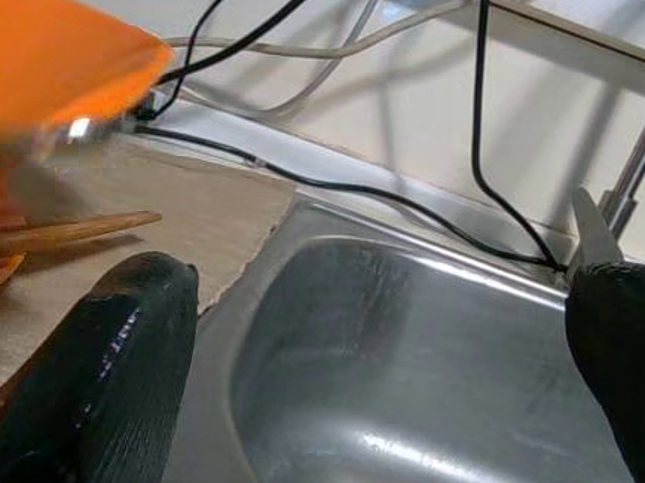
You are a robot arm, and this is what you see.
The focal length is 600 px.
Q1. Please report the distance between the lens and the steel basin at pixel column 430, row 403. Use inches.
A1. About 19 inches.

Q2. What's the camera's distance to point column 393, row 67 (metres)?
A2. About 0.52 metres.

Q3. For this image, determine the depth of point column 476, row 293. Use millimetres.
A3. About 459 millimetres.

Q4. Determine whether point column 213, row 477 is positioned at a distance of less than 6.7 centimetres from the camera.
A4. Nope.

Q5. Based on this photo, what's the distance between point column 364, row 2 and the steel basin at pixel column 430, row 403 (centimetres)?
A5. About 34 centimetres.

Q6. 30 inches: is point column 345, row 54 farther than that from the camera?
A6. Nope.

